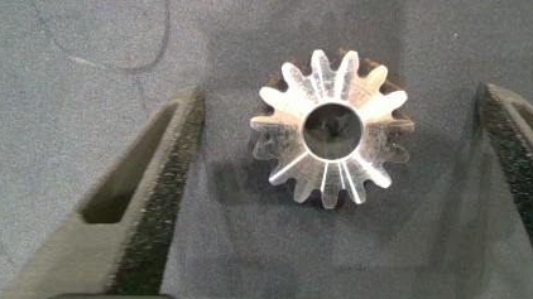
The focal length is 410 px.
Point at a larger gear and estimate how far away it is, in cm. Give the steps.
Position in the image: (330, 128)
Opposite edges: (319, 189), (345, 54)
Size in the image = √((345 - 319)² + (189 - 54)²) = 137 px
Actual size ≈ 3.5 cm
Depth = focal length × actual size / size in the image = 410 × 3.5 / 137 = 10.5 cm
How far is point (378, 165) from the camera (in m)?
0.103
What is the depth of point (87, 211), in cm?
7.9
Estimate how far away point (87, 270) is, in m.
0.067
